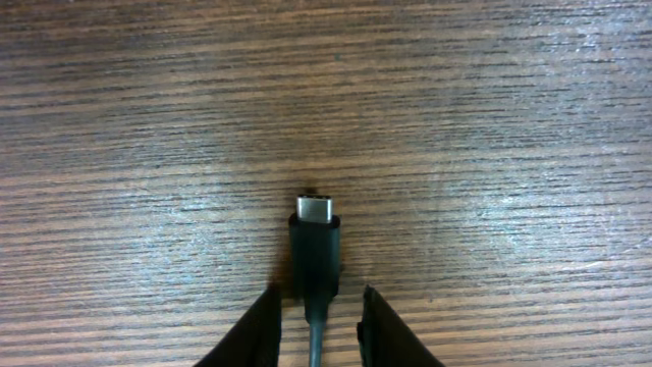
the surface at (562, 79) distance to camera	69 mm
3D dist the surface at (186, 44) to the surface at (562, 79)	77 mm
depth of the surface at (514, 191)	81 mm
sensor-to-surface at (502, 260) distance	91 mm
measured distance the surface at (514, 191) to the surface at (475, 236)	15 mm
